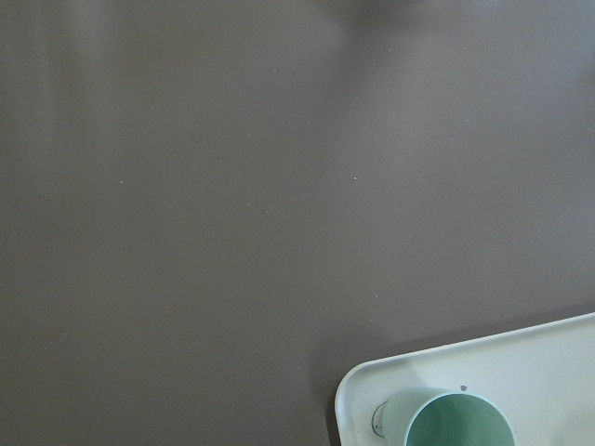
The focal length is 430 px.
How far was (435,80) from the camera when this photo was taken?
0.43 metres

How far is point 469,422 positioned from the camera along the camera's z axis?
324 millimetres

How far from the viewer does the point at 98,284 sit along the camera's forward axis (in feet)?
1.16

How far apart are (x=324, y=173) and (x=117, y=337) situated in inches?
8.80

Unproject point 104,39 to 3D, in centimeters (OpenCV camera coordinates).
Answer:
(-17.7, -17.1, 39.6)

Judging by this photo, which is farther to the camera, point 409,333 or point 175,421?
point 409,333

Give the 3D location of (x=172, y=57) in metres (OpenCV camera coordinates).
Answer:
(-0.116, -0.156, 0.400)

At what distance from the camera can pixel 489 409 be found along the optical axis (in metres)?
0.29

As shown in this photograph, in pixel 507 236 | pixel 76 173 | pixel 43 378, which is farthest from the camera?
pixel 507 236

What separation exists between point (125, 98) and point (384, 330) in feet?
1.01

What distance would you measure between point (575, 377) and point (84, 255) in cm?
43.8

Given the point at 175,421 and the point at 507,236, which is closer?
the point at 175,421

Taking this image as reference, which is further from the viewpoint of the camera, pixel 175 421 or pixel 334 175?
pixel 334 175

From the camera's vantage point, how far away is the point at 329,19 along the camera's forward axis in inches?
16.80

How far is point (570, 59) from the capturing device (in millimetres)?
452

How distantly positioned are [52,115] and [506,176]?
1.375ft

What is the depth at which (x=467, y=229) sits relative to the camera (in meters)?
0.40

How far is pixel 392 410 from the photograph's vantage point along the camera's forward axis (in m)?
0.34

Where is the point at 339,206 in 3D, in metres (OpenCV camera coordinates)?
(0.038, -0.017, 0.390)

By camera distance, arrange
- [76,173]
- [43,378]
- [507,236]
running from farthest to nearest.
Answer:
[507,236] → [76,173] → [43,378]

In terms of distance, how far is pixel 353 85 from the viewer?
16.36 inches

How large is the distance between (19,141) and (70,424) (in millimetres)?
236

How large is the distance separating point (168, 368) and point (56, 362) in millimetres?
87
